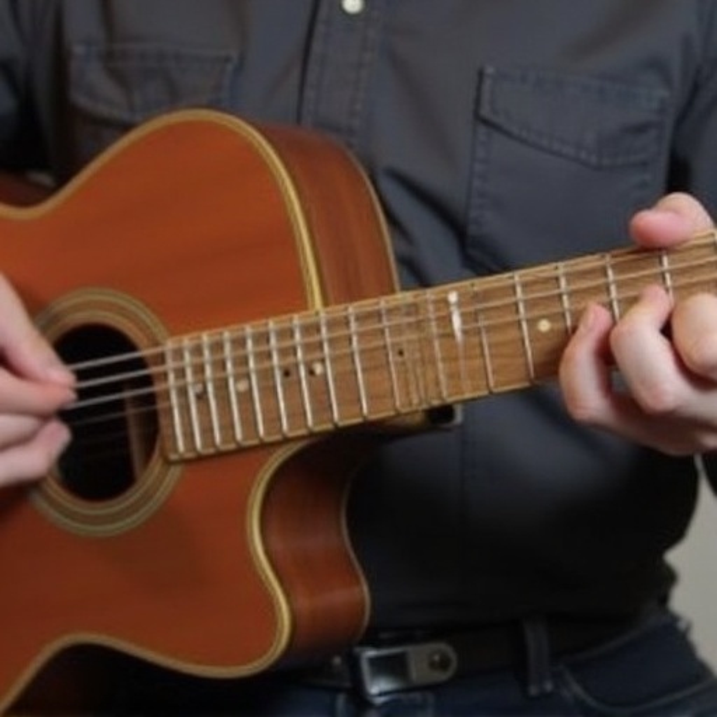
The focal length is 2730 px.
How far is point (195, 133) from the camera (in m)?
1.501
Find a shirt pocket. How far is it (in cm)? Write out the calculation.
Location: (559, 164)
Edges: (467, 241), (660, 87)
Apparent size = √((660 − 467)² + (241 − 87)²) = 247 px
Physical size ≈ 13.8 cm
Depth = focal length × physical size ÷ apparent size = 2730 × 13.8 ÷ 247 = 152.5 cm
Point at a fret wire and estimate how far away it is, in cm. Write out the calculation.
Location: (233, 387)
Edges: (226, 331), (240, 443)
Apparent size = √((240 − 226)² + (443 − 331)²) = 113 px
Physical size ≈ 6.1 cm
Depth = focal length × physical size ÷ apparent size = 2730 × 6.1 ÷ 113 = 147.4 cm
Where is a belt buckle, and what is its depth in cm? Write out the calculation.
Location: (404, 667)
Edges: (359, 672), (457, 660)
Apparent size = √((457 − 359)² + (672 − 660)²) = 99 px
Physical size ≈ 5.5 cm
Depth = focal length × physical size ÷ apparent size = 2730 × 5.5 ÷ 99 = 151.7 cm
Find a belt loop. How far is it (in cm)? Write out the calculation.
Location: (537, 657)
Edges: (534, 618), (541, 695)
Apparent size = √((541 − 534)² + (695 − 618)²) = 77 px
Physical size ≈ 4.3 cm
Depth = focal length × physical size ÷ apparent size = 2730 × 4.3 ÷ 77 = 152.5 cm
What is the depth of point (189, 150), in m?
1.503
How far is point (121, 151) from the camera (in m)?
1.529
